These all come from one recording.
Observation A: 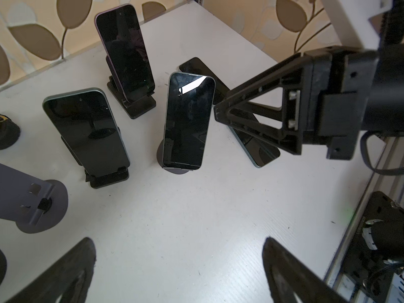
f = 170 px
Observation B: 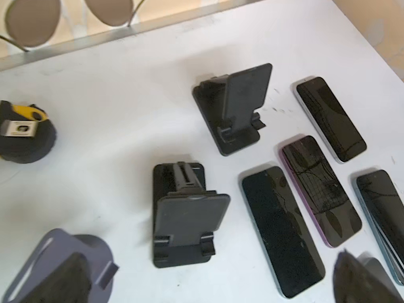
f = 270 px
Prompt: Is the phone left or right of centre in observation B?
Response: right

